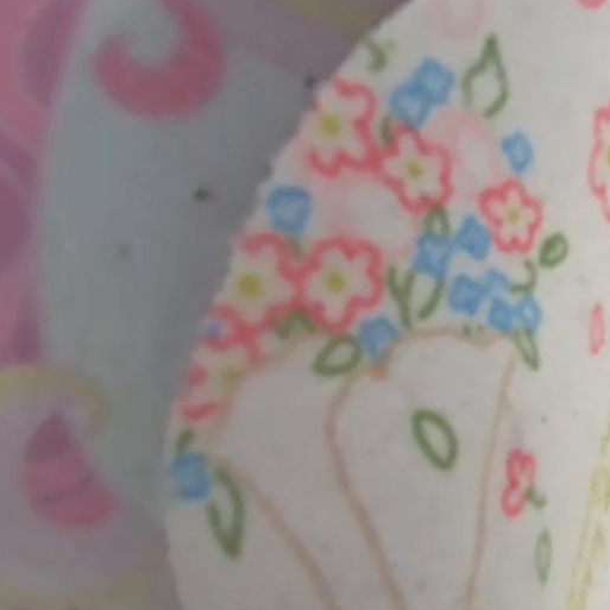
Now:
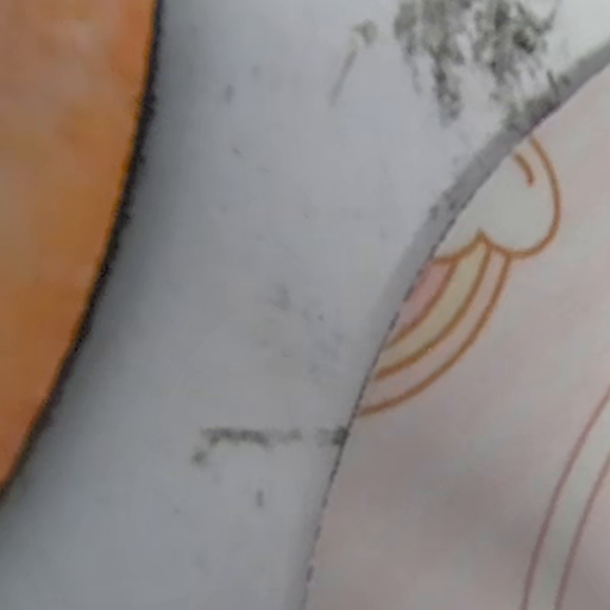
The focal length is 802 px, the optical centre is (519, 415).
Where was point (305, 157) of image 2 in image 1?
out of view
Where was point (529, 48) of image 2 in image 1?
out of view
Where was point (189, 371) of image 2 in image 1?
out of view
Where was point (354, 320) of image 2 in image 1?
out of view
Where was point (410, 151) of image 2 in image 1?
out of view
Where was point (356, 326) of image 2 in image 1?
out of view
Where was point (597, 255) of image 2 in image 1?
out of view
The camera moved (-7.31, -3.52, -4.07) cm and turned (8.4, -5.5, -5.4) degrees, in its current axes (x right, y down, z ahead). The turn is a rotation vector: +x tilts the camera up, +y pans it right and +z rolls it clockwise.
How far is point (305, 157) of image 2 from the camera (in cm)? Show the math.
Same point in image 1: out of view, so can't triangulate
Estimated depth ≈ 8.9 cm
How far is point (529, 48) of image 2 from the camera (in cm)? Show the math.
Same point in image 1: out of view, so can't triangulate
Estimated depth ≈ 9.6 cm
